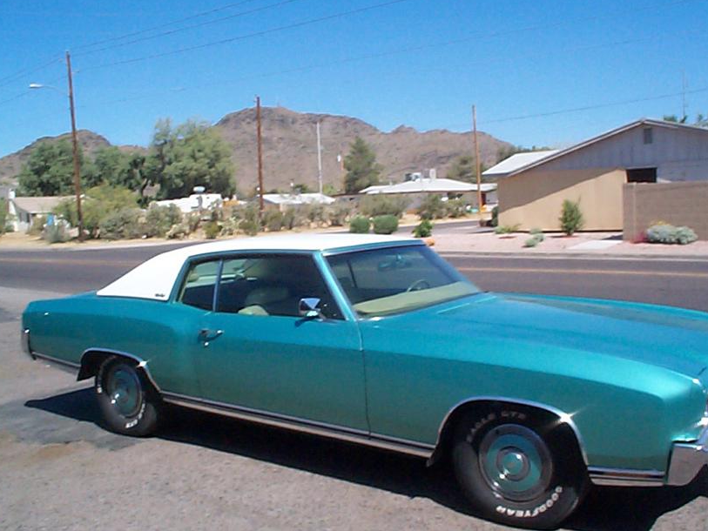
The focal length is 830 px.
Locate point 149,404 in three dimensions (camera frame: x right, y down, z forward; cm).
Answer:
(-151, 103, 614)

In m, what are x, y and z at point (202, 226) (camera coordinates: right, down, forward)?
(-10.01, -2.55, 55.15)

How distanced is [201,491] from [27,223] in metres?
79.8

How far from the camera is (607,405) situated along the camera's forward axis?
385 cm

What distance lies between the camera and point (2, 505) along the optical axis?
5106mm

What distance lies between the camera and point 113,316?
619 cm

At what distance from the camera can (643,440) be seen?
12.4 feet

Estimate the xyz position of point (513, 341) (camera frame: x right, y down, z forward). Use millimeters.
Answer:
(832, 398, 4281)

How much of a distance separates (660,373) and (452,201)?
219 feet

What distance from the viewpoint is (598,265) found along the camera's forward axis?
70.0 feet

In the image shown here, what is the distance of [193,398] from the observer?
18.7ft

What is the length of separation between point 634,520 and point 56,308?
469cm

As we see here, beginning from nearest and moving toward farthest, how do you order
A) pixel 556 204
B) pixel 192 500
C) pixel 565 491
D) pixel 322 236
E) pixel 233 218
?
pixel 565 491, pixel 192 500, pixel 322 236, pixel 556 204, pixel 233 218

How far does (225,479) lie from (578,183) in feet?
104

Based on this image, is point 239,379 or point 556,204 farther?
point 556,204

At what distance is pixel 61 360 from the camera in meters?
6.62

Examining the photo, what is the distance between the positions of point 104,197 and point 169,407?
59.4 metres

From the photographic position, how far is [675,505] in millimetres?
4502

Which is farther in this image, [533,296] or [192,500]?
[533,296]

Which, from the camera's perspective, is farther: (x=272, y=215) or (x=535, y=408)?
(x=272, y=215)

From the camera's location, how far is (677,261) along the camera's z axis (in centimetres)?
2176

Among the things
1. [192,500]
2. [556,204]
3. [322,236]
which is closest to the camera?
[192,500]

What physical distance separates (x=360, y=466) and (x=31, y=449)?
2607 mm
